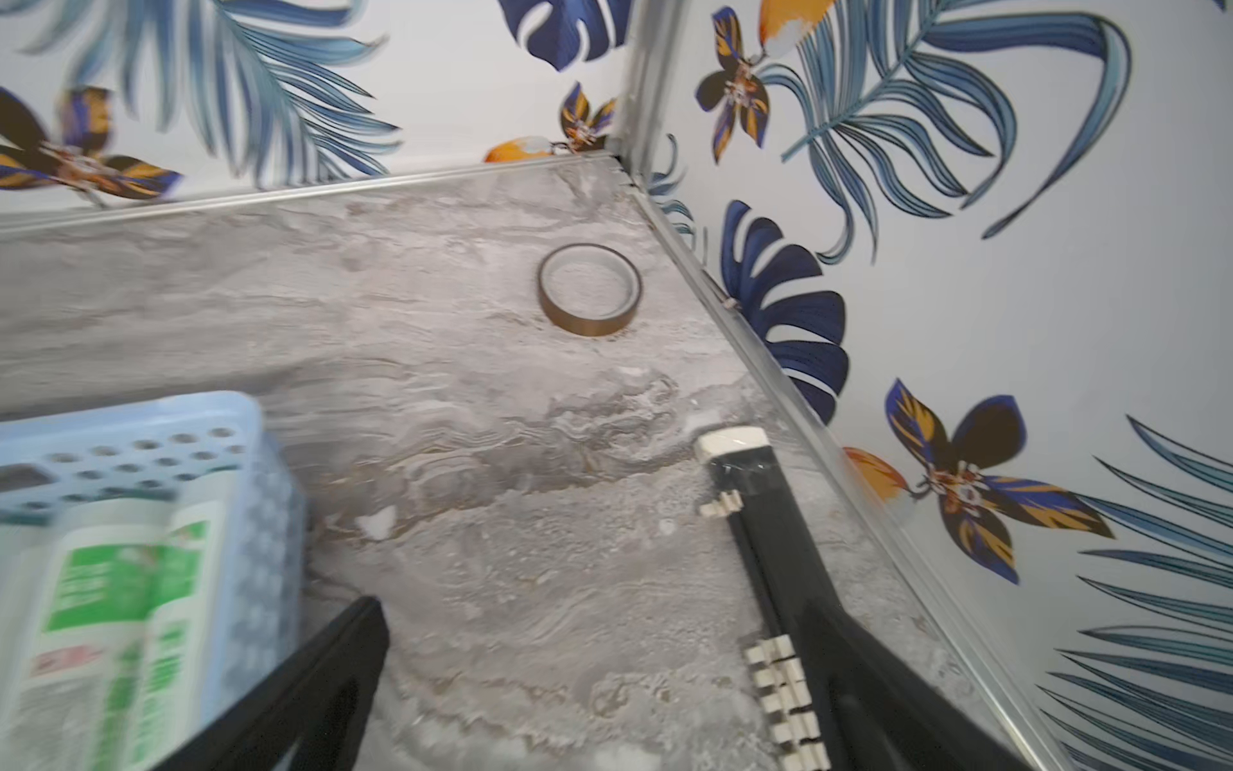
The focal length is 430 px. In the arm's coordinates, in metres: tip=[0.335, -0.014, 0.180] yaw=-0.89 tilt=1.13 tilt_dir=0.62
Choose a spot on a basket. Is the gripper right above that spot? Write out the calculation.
Basket: at (167, 427)
Spot straight below the gripper: (558, 692)
Offset right in the picture: about -0.187 m
Offset up in the picture: about 0.084 m
Picture right, in the arm's axes = (cos(yaw), sin(yaw)) = (cos(-0.89), sin(-0.89)) = (0.629, -0.777)
Picture up, in the arm's axes = (-sin(yaw), cos(yaw)) = (0.777, 0.629)
Move = offset right * picture right + offset up * picture up = -0.187 * (0.629, -0.777) + 0.084 * (0.777, 0.629) = (-0.052, 0.198) m
Goal = tip + move = (0.335, -0.014) + (-0.052, 0.198) = (0.283, 0.184) m
Distance to move = sqrt((-0.052)^2 + 0.198^2) = 0.205 m
Lined up (within 0.02 m)? 0.205 >= 0.02, so no
